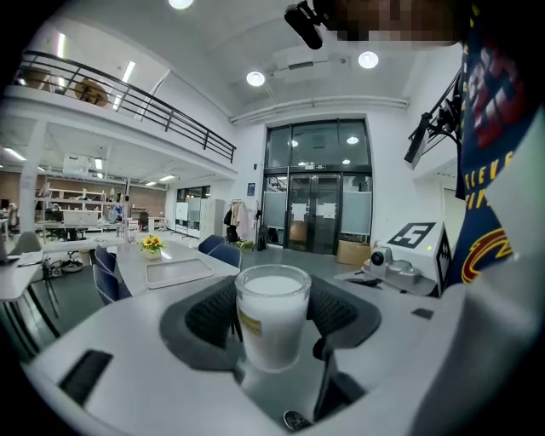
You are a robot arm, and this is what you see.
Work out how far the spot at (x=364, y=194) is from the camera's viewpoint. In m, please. 3.37
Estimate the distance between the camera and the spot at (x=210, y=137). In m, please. 3.59
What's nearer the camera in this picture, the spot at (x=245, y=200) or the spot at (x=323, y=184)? spot at (x=323, y=184)
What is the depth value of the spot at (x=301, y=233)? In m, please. 4.07
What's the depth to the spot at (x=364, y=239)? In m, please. 3.31
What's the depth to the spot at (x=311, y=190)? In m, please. 3.97
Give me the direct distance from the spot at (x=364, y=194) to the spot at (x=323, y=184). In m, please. 1.33
